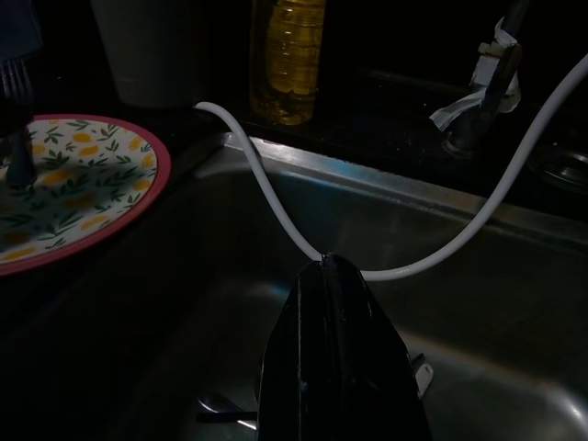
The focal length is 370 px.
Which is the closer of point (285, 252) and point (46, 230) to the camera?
point (46, 230)

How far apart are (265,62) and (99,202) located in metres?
0.22

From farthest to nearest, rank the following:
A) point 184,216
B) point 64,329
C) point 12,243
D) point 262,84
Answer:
1. point 262,84
2. point 184,216
3. point 64,329
4. point 12,243

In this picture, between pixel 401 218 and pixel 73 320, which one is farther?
pixel 401 218

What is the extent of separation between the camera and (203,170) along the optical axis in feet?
1.22

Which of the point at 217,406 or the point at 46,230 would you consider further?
the point at 217,406

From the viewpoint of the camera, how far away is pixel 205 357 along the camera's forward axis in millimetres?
397

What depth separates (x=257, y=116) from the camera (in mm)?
409

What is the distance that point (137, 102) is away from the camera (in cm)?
39.1

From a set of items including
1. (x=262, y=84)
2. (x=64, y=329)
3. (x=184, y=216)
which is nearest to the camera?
(x=64, y=329)

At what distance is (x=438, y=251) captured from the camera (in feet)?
1.15

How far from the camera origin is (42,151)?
30.5 centimetres

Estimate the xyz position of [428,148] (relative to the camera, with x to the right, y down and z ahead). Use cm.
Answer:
(13.6, -6.5, 37.7)

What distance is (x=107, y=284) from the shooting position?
290mm

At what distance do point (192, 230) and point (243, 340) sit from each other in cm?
14.3

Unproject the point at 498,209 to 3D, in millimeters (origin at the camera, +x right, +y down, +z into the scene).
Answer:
(186, -2, 338)

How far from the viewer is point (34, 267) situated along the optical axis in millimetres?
210

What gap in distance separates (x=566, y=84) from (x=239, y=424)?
39.5cm

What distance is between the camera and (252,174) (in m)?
0.38

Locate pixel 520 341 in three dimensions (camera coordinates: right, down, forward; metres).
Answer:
(0.237, 0.135, 0.386)

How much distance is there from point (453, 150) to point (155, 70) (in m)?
0.31

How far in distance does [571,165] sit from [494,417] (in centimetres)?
26.2

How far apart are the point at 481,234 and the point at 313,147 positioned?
180 mm
